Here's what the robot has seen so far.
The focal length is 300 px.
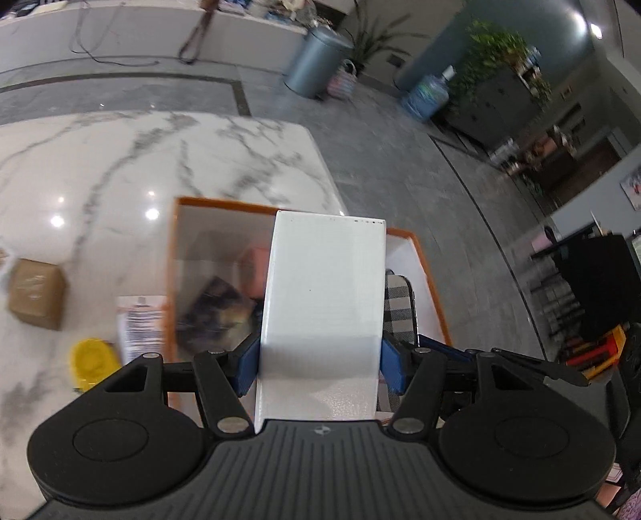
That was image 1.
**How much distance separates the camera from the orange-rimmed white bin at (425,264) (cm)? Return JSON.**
{"estimate_cm": 36.6}

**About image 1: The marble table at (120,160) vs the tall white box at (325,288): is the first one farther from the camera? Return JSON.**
{"estimate": true}

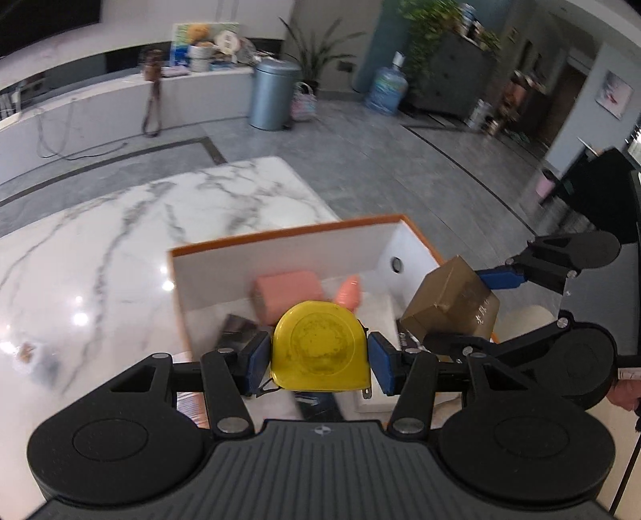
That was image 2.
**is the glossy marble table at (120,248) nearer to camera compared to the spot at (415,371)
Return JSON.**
{"estimate": false}

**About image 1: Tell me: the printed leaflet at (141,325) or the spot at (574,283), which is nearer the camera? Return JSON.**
{"estimate": "printed leaflet at (141,325)"}

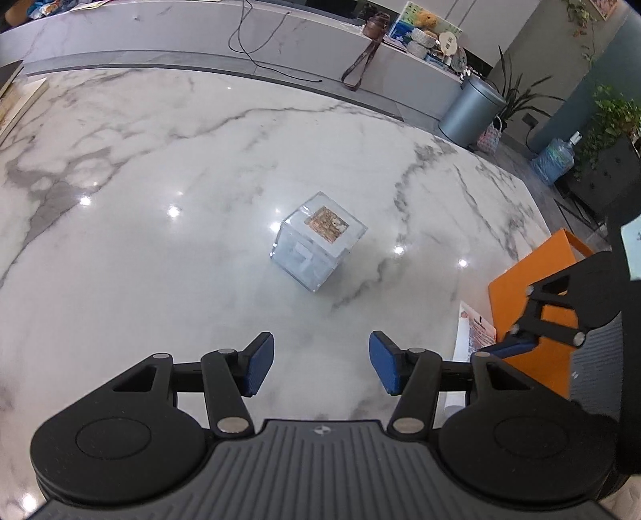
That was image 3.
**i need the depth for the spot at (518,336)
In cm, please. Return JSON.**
{"estimate_cm": 17.1}

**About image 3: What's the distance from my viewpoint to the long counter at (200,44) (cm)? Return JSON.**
{"estimate_cm": 112.0}

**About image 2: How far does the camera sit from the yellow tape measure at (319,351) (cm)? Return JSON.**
{"estimate_cm": 14.4}

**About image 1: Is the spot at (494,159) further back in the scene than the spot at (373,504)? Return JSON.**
{"estimate": true}

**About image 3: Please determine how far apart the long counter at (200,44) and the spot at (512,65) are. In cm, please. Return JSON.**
{"estimate_cm": 195.8}

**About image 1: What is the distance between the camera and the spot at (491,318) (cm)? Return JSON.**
{"estimate_cm": 136.9}

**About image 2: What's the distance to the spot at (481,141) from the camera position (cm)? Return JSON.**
{"estimate_cm": 275.8}

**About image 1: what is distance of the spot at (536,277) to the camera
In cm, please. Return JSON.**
{"estimate_cm": 205.2}

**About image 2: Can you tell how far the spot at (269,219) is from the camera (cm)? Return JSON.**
{"estimate_cm": 49.3}

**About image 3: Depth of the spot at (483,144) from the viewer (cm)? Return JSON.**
{"estimate_cm": 157.3}

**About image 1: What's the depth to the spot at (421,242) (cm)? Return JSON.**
{"estimate_cm": 133.9}

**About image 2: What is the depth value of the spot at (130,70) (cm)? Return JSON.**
{"estimate_cm": 119.5}

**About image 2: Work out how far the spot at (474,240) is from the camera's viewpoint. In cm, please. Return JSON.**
{"estimate_cm": 136.4}

